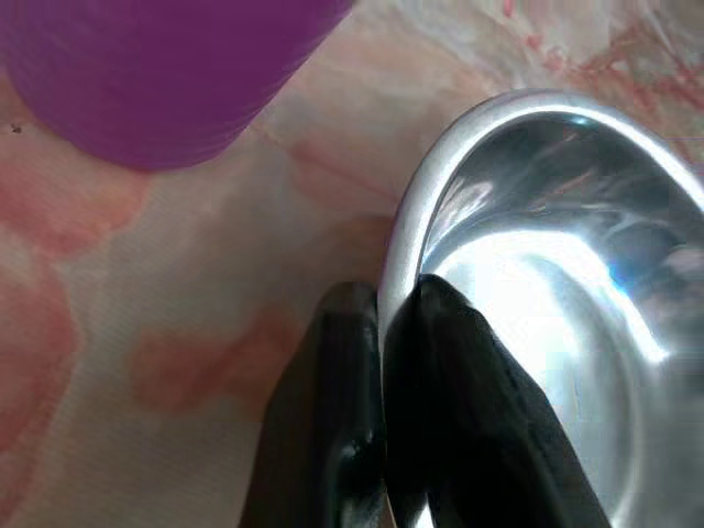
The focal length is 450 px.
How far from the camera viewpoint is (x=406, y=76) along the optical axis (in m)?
0.18

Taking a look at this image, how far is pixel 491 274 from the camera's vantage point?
0.515ft

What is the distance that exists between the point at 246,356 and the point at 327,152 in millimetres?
75

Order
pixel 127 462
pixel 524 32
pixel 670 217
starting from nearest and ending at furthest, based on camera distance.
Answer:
pixel 127 462, pixel 670 217, pixel 524 32

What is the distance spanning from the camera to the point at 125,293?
110 millimetres

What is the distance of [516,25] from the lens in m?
0.24

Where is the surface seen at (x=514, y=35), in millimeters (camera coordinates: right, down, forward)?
(86, -126, 240)

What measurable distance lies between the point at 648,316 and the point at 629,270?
1.9 centimetres

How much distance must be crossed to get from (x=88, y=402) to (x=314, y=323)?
0.06 meters

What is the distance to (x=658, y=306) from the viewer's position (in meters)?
0.17

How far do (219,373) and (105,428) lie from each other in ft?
0.09

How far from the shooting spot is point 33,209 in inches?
4.12

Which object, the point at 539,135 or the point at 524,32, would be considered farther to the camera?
the point at 524,32

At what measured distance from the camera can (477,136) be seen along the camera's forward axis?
102 mm

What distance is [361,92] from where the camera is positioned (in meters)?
0.16

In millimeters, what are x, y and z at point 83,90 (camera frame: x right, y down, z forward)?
(-57, -37, 91)

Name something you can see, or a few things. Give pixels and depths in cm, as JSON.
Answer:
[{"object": "large bowl", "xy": [528, 286], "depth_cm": 16.3}]

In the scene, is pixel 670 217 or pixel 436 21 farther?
pixel 436 21
